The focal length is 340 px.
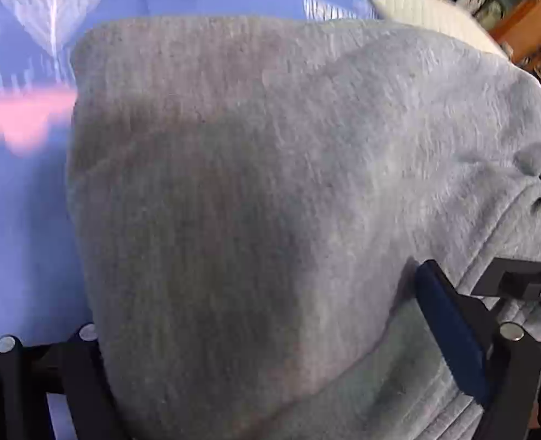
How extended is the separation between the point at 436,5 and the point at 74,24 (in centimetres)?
72.2

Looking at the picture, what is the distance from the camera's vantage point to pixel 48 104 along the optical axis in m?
0.196

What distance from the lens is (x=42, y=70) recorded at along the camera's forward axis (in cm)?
19.7

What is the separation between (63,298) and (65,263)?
2.2cm

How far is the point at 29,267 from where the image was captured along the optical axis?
0.161 meters

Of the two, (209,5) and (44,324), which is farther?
(209,5)

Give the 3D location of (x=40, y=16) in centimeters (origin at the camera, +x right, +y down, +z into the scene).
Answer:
(-20.5, -16.2, 19.7)

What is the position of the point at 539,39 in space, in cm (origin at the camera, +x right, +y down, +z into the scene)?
(202.5, -130.0, 164.5)

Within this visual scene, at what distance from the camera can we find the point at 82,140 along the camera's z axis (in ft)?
0.340

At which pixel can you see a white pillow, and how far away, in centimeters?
(427,7), 55.5 centimeters

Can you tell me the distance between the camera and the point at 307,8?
1.426 feet

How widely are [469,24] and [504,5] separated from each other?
1.463 m

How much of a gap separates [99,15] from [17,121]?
129mm

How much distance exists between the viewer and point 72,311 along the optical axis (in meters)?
0.168

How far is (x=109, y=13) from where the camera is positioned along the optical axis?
239 mm

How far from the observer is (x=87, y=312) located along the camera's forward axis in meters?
0.172

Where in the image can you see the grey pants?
(275,209)
